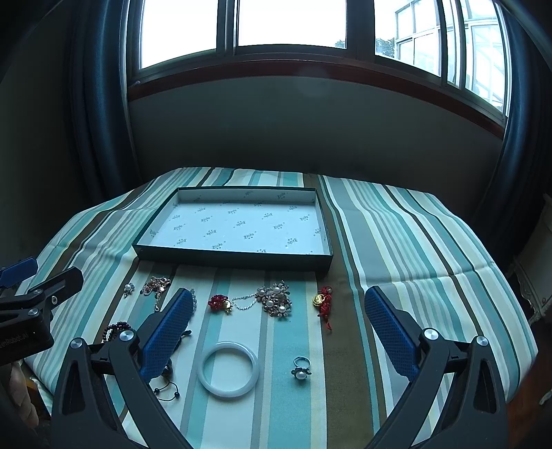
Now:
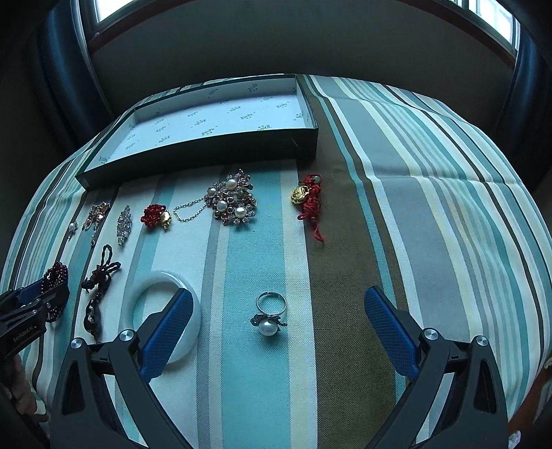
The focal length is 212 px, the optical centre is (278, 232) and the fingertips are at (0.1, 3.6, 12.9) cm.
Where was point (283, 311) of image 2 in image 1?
[309, 367]
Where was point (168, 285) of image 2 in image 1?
[232, 350]
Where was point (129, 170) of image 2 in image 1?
[187, 257]
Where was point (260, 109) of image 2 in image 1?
[288, 220]
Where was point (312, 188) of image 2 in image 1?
[326, 297]
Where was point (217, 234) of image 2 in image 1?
[266, 321]
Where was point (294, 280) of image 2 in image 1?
[314, 351]
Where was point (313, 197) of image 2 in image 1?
[327, 303]
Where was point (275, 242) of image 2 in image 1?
[303, 329]
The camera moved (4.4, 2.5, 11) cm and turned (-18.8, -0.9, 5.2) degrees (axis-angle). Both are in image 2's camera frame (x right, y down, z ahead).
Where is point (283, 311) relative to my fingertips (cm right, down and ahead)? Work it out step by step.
Match in image 1: (309, 367)
Lens distortion: too large to triangulate
Depth by eye ~ 12.4 cm
Right of the camera ~ 0.3 cm
Down from the camera ~ 4.9 cm
Offset = (right, down, depth) - fingertips = (0.3, 4.9, 12.4) - (0.1, 3.6, 12.9) = (0.2, 1.3, -0.5) cm
Would the fingertips close on that exact spot? maybe
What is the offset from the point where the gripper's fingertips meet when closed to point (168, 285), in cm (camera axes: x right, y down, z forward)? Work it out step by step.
Match in image 1: (232, 350)
Lens distortion: too large to triangulate
Depth by eye ~ 14.1 cm
Right of the camera ~ -8.3 cm
Down from the camera ~ 4.0 cm
Offset = (right, down, depth) - fingertips = (-8.3, 4.0, 14.1) - (0.1, 3.6, 12.9) = (-8.4, 0.4, 1.2) cm
Would the fingertips close on that exact spot? no
